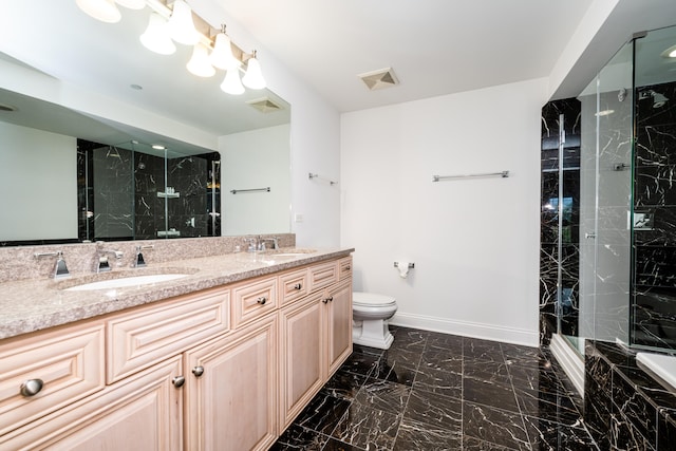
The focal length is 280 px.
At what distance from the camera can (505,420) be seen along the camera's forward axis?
1.46 m

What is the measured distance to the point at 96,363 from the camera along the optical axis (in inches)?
25.6

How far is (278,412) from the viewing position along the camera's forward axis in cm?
128

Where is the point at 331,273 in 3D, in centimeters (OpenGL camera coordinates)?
(-4, -31, -177)

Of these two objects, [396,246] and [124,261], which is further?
[396,246]

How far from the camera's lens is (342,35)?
71.9 inches

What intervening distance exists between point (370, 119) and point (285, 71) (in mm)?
1089

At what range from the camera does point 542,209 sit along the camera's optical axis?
231cm

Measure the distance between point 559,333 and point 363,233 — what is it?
1.87 meters

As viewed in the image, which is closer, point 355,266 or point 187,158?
point 187,158

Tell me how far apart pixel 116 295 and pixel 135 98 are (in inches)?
41.0

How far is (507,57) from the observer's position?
206 cm

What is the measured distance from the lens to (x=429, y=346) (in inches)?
91.8

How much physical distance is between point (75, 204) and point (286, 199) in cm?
129

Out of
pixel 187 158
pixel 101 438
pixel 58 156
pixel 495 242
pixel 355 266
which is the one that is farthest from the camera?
pixel 355 266

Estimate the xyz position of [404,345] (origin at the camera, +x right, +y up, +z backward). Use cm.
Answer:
(56, -103, -235)

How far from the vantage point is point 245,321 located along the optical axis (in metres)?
1.09

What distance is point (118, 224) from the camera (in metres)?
1.18

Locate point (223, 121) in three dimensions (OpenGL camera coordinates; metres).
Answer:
(-0.73, 0.66, -1.75)

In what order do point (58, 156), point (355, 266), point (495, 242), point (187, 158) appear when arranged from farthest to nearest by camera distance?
point (355, 266)
point (495, 242)
point (187, 158)
point (58, 156)

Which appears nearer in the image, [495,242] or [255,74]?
[255,74]

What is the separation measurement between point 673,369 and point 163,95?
255 cm

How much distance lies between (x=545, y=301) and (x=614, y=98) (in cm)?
155
